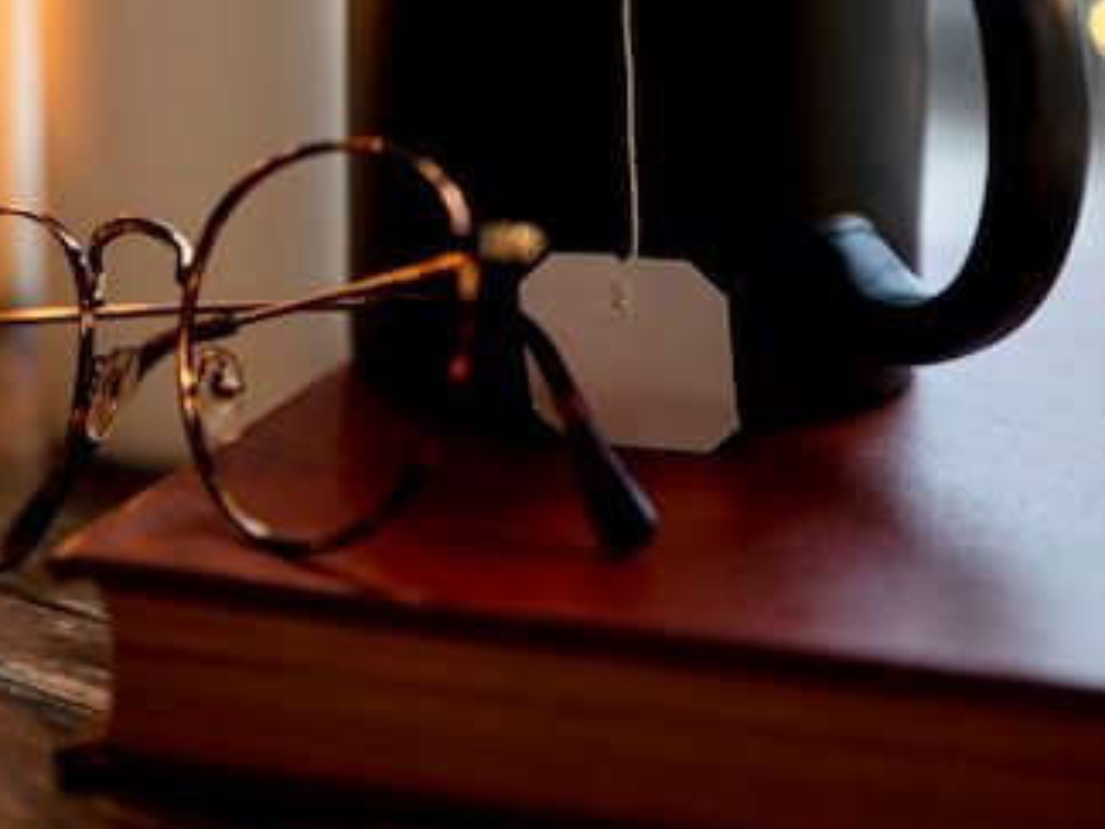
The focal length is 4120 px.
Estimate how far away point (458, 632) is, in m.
0.515
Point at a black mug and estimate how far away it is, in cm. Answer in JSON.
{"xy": [711, 1], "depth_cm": 56.2}
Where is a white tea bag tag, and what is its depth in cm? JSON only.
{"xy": [642, 346], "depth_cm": 56.4}
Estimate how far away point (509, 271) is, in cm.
56.5
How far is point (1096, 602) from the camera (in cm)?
51.5
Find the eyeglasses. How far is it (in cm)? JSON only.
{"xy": [230, 356], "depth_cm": 56.7}
